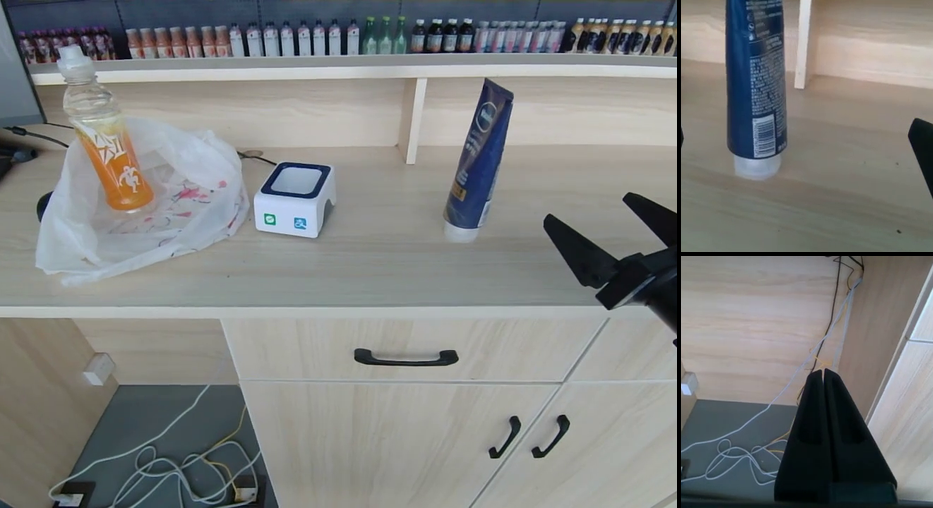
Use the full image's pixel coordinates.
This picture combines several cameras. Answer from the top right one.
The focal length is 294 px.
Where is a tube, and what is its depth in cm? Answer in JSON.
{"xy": [756, 79], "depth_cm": 22.2}
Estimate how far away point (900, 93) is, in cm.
48.2
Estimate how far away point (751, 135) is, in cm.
24.5
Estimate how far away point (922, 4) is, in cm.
44.4
